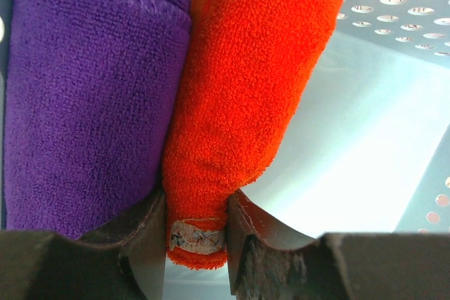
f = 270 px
Must the jaws be moved left so they line up with the purple towel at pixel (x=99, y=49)? Yes or no?
yes
Along the approach direction, how far must the gripper still advance to reach the purple towel?
0.014 metres
